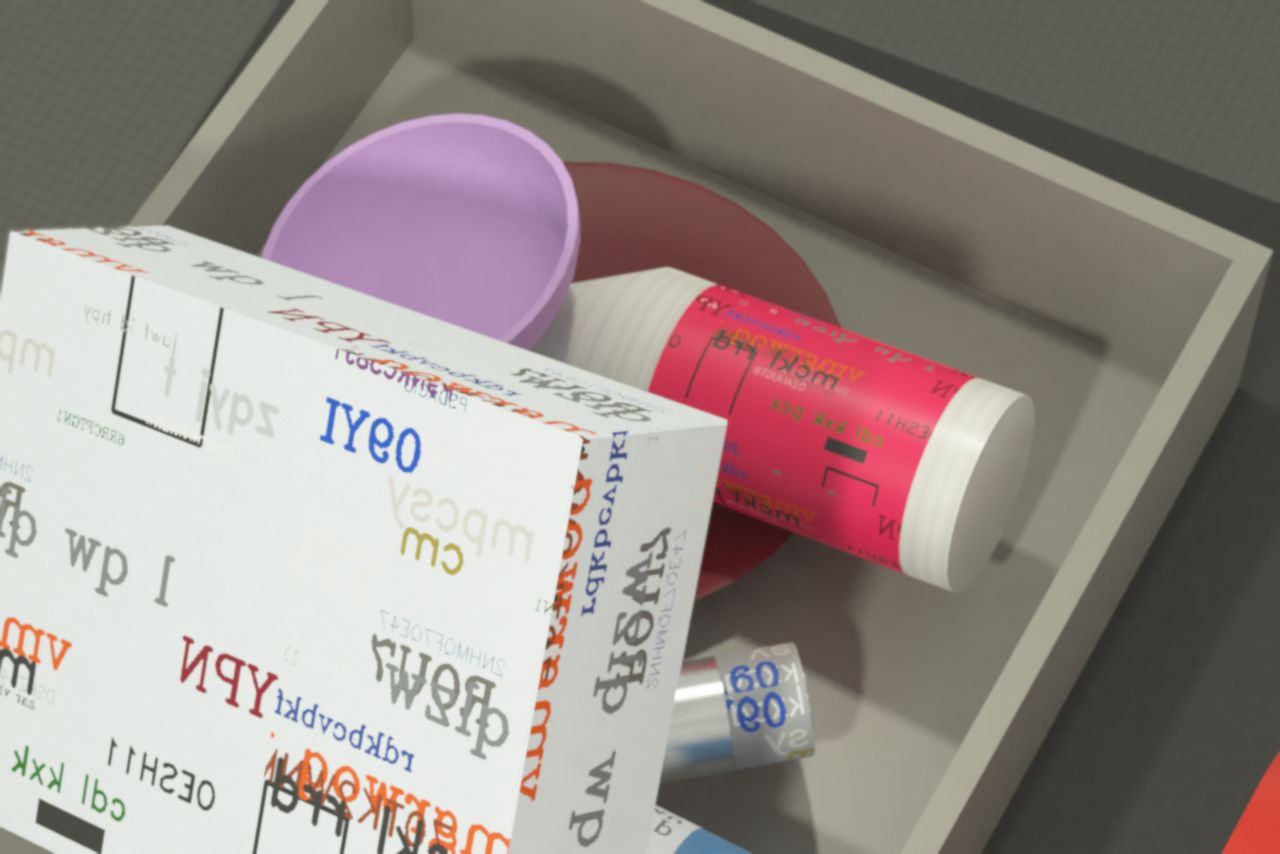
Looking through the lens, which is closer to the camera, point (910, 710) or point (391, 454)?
point (391, 454)

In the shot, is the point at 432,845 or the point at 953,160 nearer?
the point at 432,845

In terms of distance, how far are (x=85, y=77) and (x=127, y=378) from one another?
140.2cm

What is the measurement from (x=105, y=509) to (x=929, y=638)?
27.3cm

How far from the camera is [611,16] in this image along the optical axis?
4.006 feet

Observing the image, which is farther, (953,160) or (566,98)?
(566,98)

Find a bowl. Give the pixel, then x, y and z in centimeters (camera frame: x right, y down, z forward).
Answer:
(442, 224), at (-5.9, -6.1, 118.4)

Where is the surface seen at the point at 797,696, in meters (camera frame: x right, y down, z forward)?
(0.044, 0.076, 1.106)

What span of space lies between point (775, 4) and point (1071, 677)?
4.302 ft

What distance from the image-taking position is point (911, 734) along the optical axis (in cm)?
115.6

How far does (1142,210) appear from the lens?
3.829 feet

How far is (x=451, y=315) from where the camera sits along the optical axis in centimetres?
116.6

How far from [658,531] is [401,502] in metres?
0.06

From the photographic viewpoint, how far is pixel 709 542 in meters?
1.17

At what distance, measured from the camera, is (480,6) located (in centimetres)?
125.4

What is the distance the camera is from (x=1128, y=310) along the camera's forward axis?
1205 mm

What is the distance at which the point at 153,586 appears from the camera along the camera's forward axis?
1016mm

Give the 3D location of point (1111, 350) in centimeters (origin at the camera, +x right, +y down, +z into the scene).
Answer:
(14.7, -2.4, 122.7)
